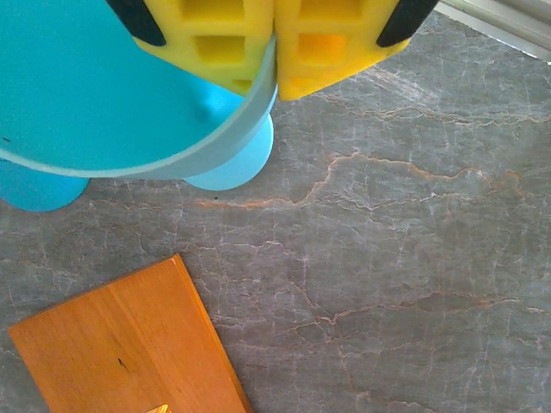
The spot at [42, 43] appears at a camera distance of 96 millimetres.
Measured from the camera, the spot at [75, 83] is 104 millimetres away.
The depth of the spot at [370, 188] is 250 millimetres.
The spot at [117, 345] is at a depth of 227 millimetres.
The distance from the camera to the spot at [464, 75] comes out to 247 millimetres.
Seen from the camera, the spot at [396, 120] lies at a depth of 247 millimetres.
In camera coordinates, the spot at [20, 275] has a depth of 239 millimetres.
